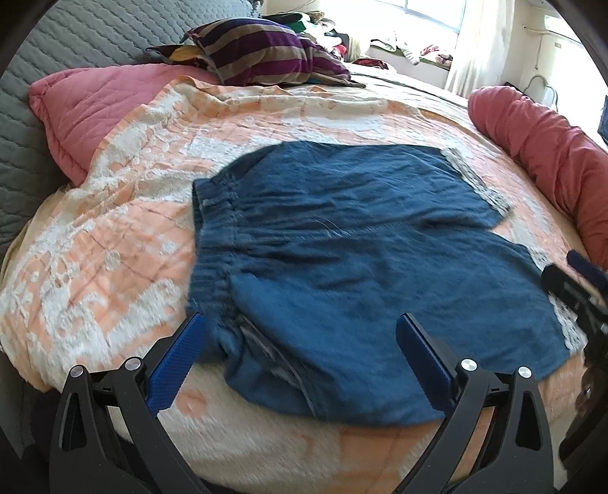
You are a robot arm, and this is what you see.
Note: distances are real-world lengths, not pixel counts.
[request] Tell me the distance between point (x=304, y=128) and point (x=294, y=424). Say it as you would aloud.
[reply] forty-five centimetres
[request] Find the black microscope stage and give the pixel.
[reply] black microscope stage not visible
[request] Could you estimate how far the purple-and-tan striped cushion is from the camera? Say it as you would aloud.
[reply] forty-six centimetres
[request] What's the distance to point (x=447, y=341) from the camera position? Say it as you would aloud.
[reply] sixteen centimetres
